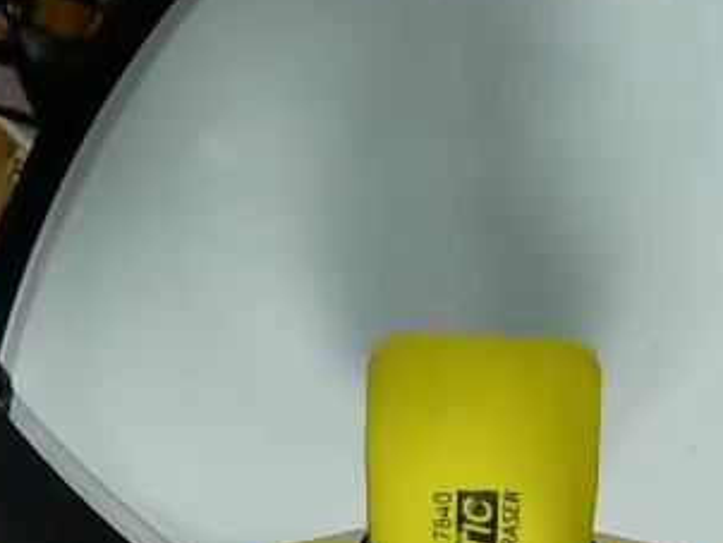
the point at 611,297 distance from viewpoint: 0.167 meters
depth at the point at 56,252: 0.226 meters
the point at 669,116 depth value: 0.167 meters
